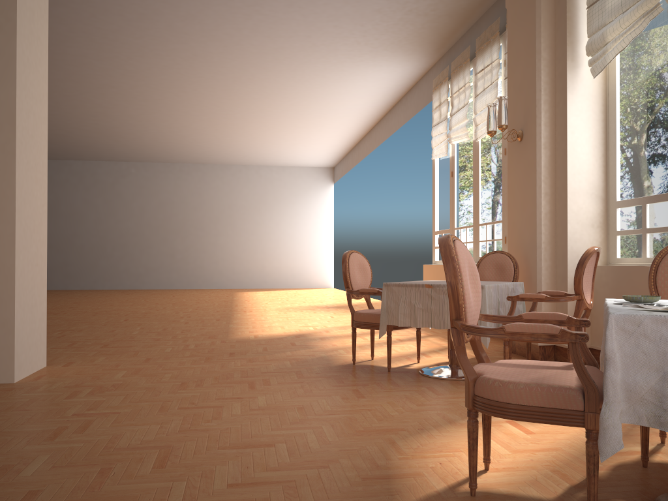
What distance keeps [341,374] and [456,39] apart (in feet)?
19.2

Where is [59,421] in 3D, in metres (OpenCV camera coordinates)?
(-1.42, 0.85, 2.99)

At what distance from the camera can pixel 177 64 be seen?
9245 millimetres

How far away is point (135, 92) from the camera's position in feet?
35.4

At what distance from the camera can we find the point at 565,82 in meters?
4.70

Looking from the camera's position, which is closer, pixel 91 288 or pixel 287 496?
pixel 287 496

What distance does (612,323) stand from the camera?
63.6 inches

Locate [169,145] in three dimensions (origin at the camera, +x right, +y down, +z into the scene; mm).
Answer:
(-4439, -3023, 15651)

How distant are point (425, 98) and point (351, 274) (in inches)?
231

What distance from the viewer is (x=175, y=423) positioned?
9.72 ft

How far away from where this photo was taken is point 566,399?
1.81 metres

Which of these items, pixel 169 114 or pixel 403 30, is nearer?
pixel 403 30

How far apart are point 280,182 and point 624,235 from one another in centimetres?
1510

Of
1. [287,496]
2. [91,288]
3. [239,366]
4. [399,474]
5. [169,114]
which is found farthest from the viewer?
[91,288]

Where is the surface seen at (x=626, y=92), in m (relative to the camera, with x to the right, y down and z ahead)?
(2.28, -1.28, 4.50)

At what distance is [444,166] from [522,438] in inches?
246

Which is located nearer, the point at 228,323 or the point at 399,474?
the point at 399,474

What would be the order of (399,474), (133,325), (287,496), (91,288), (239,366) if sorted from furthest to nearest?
(91,288)
(133,325)
(239,366)
(399,474)
(287,496)

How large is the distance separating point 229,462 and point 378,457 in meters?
0.62

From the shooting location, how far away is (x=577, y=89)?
469 centimetres

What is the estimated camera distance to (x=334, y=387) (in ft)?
12.5

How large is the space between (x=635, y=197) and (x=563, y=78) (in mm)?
1144

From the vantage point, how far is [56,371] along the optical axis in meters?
4.37
